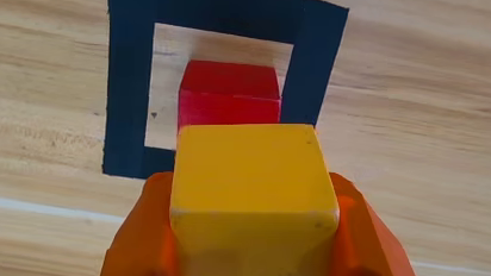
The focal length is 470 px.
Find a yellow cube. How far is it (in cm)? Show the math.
Pixel: (254, 204)
Edge pixels: (170, 214), (337, 210)
Size in the image = sqrt((337 - 170)^2 + (214 - 210)^2) = 167 px
Real size: about 4.2 cm
Distance from the camera = focal length * real size / size in the image = 470 * 4.2 / 167 = 11.8 cm
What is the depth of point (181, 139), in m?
0.138
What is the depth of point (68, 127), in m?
0.232
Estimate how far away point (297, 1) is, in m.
0.199
